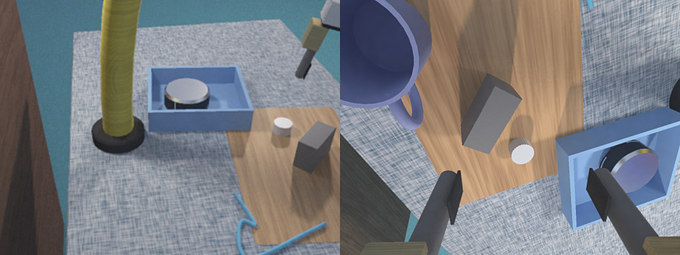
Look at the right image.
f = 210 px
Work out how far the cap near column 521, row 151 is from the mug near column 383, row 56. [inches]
7 inches.
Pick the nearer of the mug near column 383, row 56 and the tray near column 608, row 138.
The mug.
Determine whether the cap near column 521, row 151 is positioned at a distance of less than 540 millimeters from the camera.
Yes.
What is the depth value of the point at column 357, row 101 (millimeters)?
136 millimeters.
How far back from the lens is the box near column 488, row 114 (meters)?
0.21 meters.
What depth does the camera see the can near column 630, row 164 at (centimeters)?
31 centimeters.
